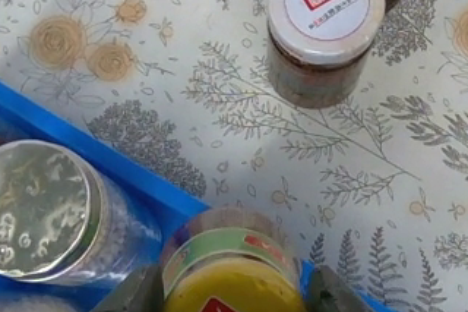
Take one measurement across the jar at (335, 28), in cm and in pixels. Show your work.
Physical size ~ 5.7 cm
Endpoints: (269, 27), (378, 29)
Apparent size = sqrt((378 - 269)**2 + (29 - 27)**2) = 109 px
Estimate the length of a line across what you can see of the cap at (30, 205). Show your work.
Physical size ~ 5.7 cm
Endpoints: (13, 277), (46, 142)
Apparent size = sqrt((46 - 13)**2 + (277 - 142)**2) = 139 px
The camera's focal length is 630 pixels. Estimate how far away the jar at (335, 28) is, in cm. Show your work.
Distance from the camera = focal length * physical size / apparent size = 630 * 5.7 / 109 = 32.9 cm
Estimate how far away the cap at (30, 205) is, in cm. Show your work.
Distance from the camera = focal length * physical size / apparent size = 630 * 5.7 / 139 = 25.8 cm
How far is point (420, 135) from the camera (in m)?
0.413
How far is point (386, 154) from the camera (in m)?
0.412
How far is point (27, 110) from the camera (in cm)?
34.1
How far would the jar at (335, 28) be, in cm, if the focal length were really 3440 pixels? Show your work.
Distance from the camera = focal length * physical size / apparent size = 3440 * 5.7 / 109 = 179.9 cm
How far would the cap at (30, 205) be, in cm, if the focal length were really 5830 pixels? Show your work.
Distance from the camera = focal length * physical size / apparent size = 5830 * 5.7 / 139 = 239.1 cm
